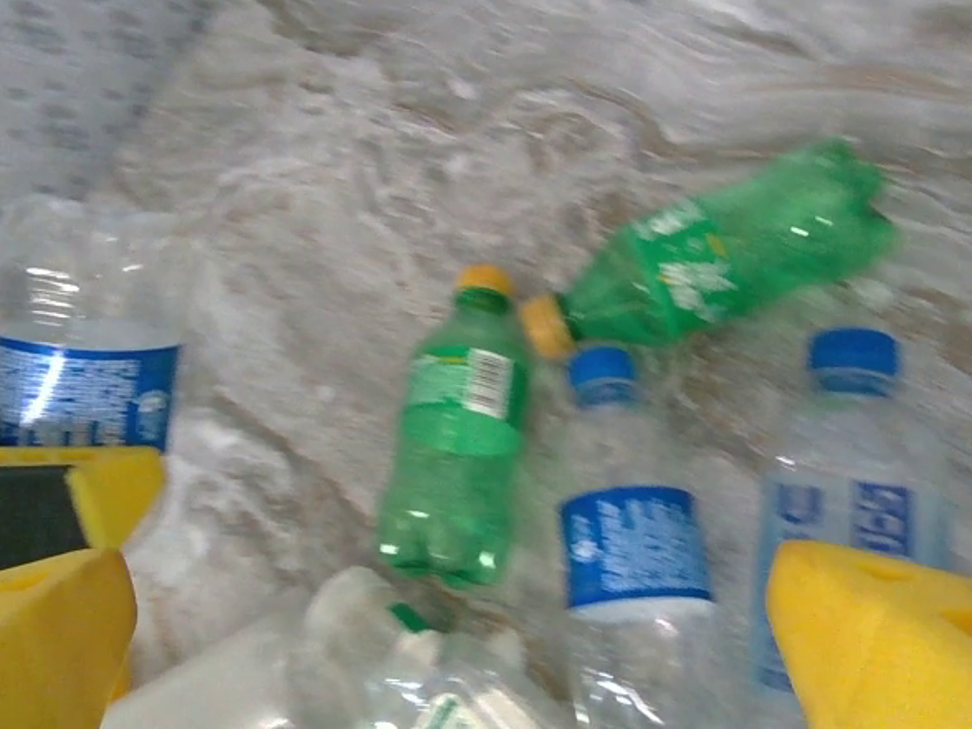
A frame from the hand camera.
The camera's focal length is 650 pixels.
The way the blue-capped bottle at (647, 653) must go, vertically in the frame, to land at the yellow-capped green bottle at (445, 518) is up.
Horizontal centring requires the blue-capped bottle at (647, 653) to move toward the left.
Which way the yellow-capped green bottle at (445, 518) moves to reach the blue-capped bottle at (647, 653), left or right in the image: right.
